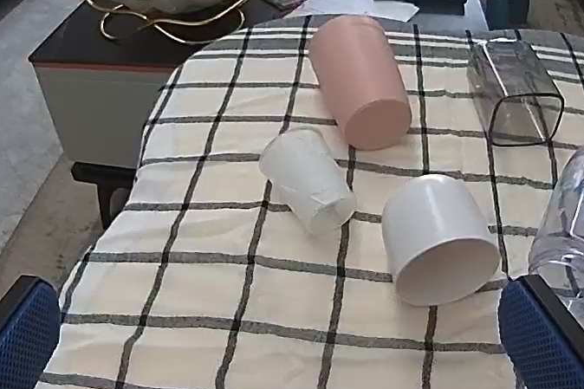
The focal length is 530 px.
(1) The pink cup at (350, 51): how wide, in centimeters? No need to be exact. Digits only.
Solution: 7
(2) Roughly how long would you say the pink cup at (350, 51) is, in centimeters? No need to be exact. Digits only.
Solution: 12
